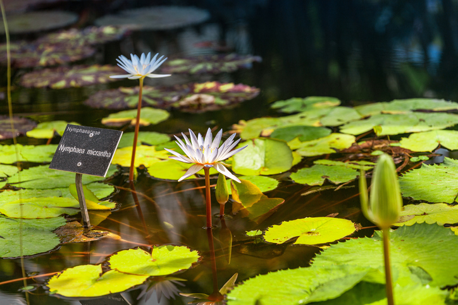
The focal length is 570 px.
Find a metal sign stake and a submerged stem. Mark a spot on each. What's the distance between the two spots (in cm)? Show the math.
Metal sign stake: at (82, 200), depth ~ 88.3 cm
Submerged stem: at (135, 133), depth ~ 101.1 cm
Gap in the image plane ~ 12.4 cm
Depth gap = 101.1 - 88.3 = 12.8 cm
Straight-line distance = sqrt(gap in the image plane**2 + depth gap**2) = sqrt(12.4**2 + 12.8**2) = 17.8 cm
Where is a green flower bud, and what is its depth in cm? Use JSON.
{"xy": [382, 194], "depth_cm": 58.2}
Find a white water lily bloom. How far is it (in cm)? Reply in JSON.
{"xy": [205, 153], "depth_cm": 84.0}
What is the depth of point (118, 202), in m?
0.99
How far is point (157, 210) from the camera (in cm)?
96.1
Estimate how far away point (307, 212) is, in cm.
90.7
